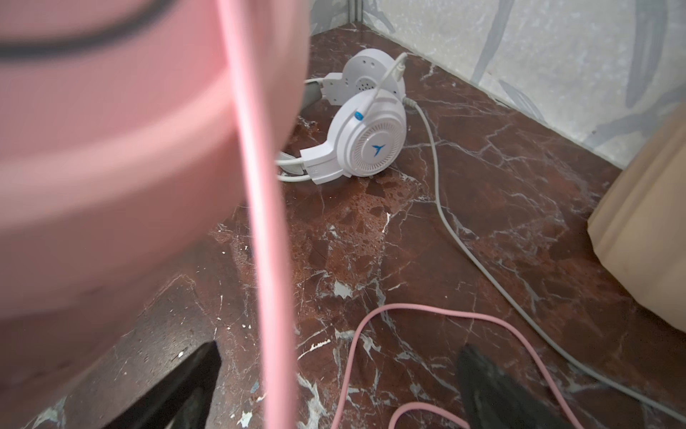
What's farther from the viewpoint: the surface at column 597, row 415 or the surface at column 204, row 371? The surface at column 597, row 415.
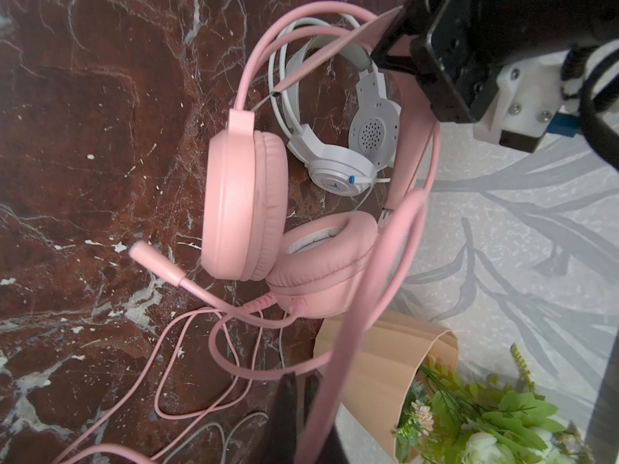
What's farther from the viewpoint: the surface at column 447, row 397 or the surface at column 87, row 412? The surface at column 447, row 397.
